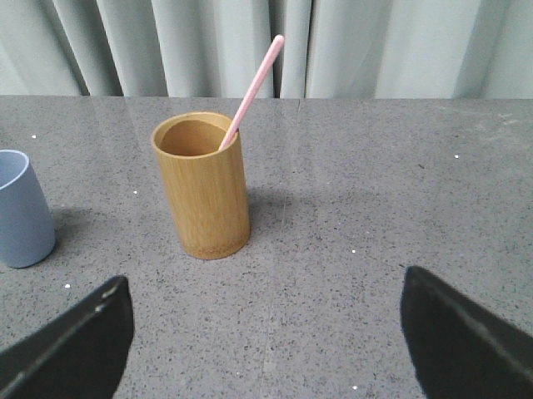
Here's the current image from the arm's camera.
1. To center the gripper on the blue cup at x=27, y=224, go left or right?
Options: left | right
left
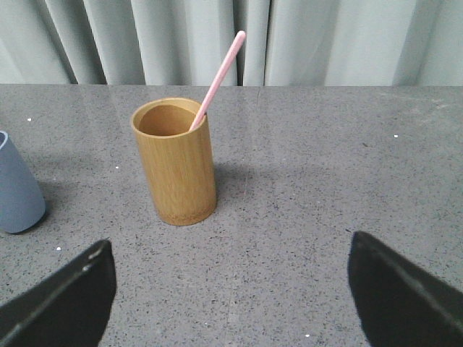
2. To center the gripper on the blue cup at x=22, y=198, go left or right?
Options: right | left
left
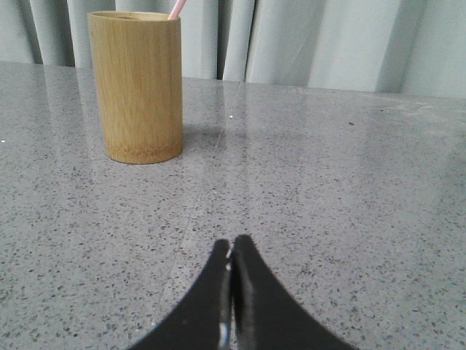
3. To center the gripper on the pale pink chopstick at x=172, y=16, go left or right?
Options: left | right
left
